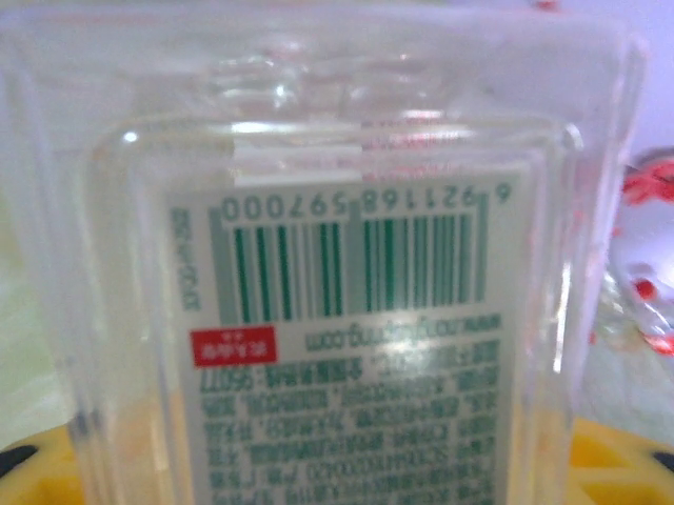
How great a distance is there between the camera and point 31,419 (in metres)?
0.209

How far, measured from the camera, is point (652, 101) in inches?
17.68

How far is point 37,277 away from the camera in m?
0.226

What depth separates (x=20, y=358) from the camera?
209 mm

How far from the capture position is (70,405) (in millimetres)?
222

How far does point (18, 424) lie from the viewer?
0.675ft

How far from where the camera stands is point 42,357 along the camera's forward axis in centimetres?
21.5

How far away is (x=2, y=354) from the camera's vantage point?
20.6 centimetres

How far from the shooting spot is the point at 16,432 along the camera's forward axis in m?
0.205
